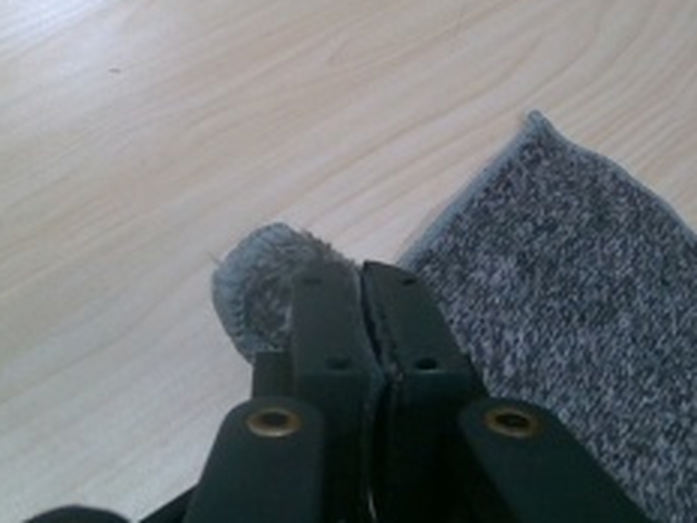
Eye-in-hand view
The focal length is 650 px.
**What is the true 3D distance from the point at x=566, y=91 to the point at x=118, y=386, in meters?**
Around 0.254 meters, point to point.

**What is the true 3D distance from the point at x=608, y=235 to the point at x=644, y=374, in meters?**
Around 0.062 meters, point to point.

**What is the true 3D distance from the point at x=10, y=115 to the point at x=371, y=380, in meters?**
Around 0.234 meters, point to point.

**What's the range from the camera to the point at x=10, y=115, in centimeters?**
It's 25.5 centimeters away.

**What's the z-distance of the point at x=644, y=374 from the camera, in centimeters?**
That's 25.3 centimeters.

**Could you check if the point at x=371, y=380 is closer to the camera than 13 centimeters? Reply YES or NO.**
YES

